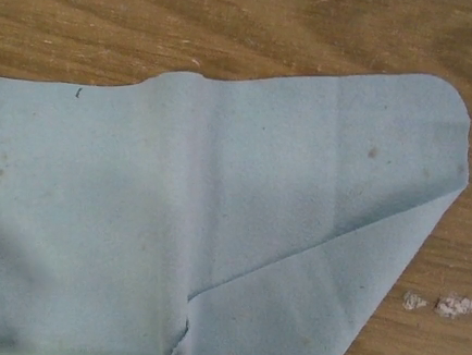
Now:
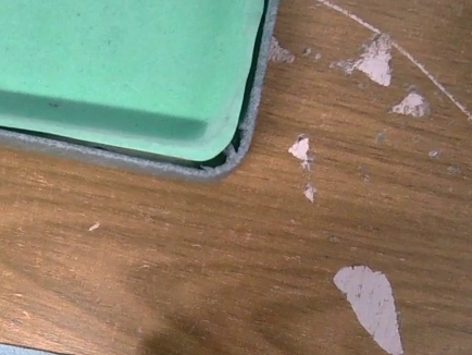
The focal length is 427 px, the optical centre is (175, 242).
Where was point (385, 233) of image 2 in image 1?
out of view
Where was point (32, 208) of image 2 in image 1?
out of view
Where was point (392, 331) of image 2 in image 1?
out of view
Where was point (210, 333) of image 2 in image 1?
[390, 66]
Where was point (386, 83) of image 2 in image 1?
out of view
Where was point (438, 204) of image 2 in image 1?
out of view
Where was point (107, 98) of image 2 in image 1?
out of view
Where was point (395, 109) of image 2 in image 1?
out of view
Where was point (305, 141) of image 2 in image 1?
out of view
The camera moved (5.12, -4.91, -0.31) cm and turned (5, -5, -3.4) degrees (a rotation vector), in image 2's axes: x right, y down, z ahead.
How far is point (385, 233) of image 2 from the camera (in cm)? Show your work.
Match in image 1: out of view, so can't triangulate
Depth ≈ 9.2 cm
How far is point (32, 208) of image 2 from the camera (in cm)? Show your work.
Match in image 1: out of view, so can't triangulate
Depth ≈ 10.1 cm
